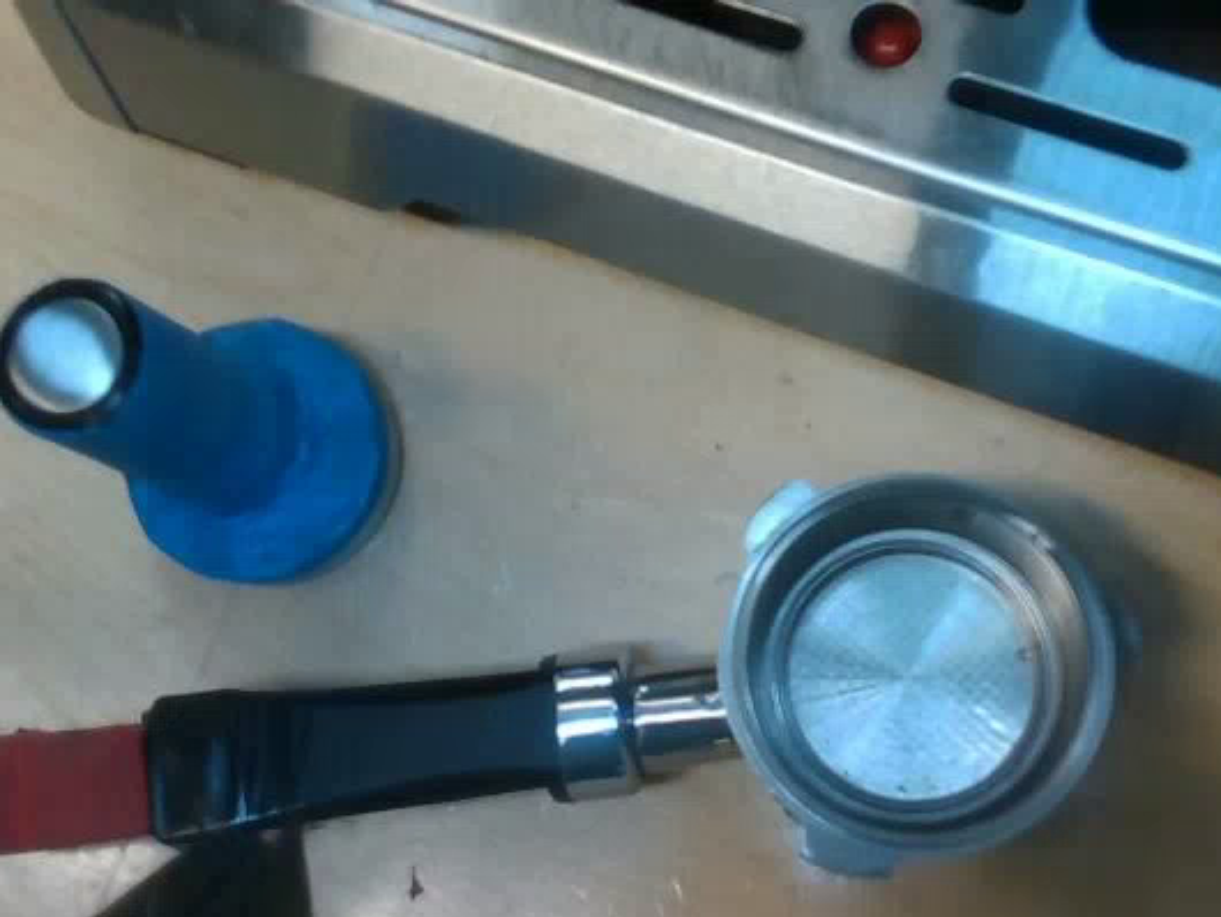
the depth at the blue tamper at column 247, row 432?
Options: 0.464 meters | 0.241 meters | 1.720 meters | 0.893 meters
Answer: 0.241 meters
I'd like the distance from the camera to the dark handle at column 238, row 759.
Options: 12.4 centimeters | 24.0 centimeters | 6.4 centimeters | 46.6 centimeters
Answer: 24.0 centimeters
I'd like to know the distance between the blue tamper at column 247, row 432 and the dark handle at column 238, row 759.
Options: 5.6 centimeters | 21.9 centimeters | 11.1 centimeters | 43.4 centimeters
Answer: 5.6 centimeters
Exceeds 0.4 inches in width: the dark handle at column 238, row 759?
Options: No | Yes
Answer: Yes
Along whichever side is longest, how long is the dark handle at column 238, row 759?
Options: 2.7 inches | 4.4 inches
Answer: 2.7 inches
